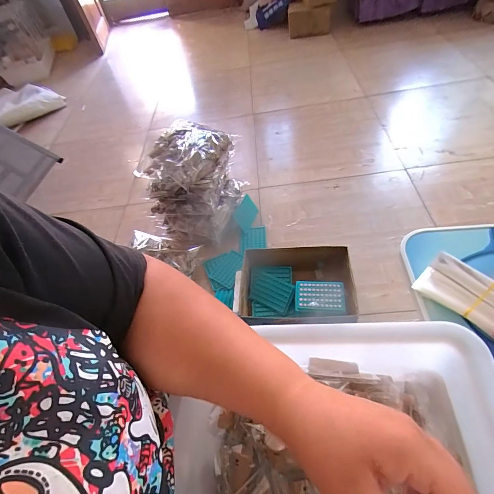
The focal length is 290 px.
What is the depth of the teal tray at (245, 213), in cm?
114.7
